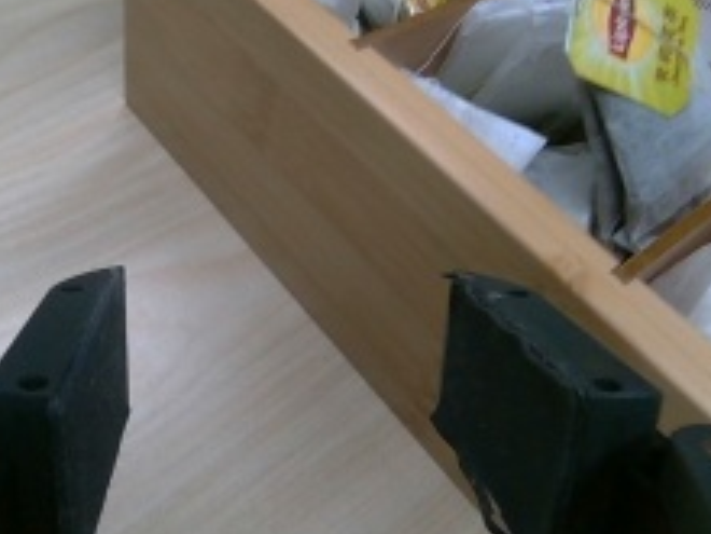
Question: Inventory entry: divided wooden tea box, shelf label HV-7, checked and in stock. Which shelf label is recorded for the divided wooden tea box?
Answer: HV-7

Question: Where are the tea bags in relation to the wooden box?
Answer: The tea bags are inside the compartments of the wooden box.

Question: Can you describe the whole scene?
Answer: A wooden box with dividers sits on a light wood-grain surface, holding tea bags, one with a yellow tag. Two dark gripper fingers reach in from the bottom of the view, one of them in front of the box's side.

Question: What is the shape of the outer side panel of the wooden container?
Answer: A long, flat rectangle

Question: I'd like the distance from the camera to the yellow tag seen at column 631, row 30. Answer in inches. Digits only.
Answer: 6.0

